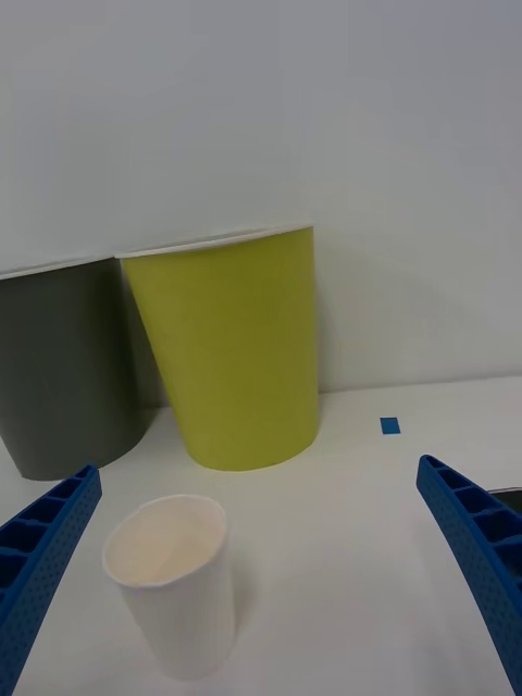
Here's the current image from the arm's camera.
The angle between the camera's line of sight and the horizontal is 17 deg.
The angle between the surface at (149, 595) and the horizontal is 81 deg.
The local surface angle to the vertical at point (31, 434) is 5 deg.
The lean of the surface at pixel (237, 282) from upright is 12 deg.
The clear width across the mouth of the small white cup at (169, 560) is 2.5in.
